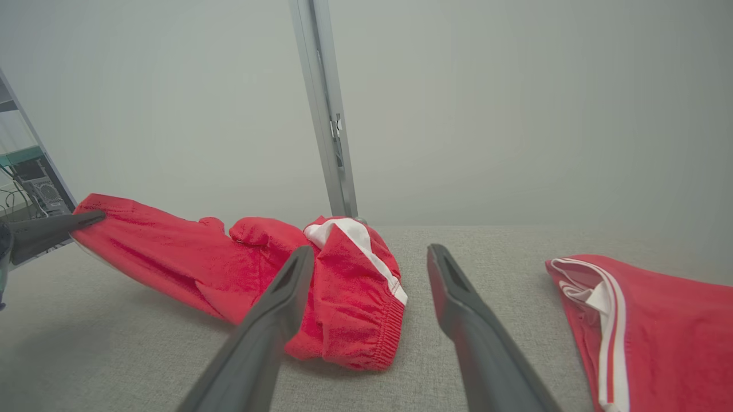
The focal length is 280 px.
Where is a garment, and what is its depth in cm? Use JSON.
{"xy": [650, 319], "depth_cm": 18.0}
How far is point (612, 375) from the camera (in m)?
0.161
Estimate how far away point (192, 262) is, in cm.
27.8
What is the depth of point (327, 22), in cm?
57.1
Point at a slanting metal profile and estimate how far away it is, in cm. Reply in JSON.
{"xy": [316, 78], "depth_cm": 61.9}
